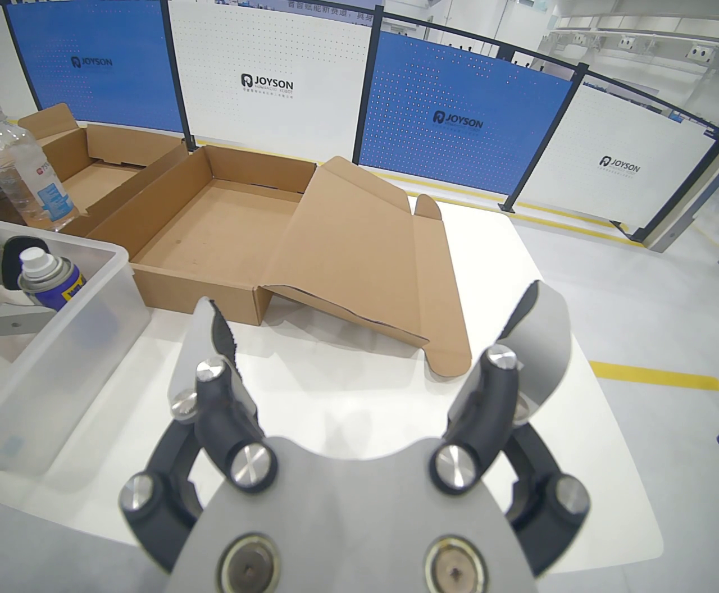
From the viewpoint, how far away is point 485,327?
0.373 meters

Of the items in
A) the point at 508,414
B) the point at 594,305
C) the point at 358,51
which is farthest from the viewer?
the point at 358,51

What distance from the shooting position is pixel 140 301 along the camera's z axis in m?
0.274

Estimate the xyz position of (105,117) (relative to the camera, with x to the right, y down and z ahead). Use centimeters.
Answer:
(-229.3, -153.8, 224.3)

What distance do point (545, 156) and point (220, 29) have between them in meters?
2.670

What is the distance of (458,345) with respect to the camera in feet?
1.118

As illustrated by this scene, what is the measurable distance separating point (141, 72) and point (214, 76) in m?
0.629

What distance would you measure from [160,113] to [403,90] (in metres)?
2.067

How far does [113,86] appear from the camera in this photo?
2.054 m

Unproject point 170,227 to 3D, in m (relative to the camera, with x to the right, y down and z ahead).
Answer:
(-0.292, -0.092, 0.409)

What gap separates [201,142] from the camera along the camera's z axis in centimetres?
238.0

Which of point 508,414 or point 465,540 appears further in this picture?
point 508,414

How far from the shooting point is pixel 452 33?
1.754m

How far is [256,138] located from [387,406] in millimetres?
2648

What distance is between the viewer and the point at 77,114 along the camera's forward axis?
7.329ft

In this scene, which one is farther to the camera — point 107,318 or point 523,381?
point 107,318

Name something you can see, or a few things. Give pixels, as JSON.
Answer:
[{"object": "spray can", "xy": [48, 280]}]

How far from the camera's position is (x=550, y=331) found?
8.4cm
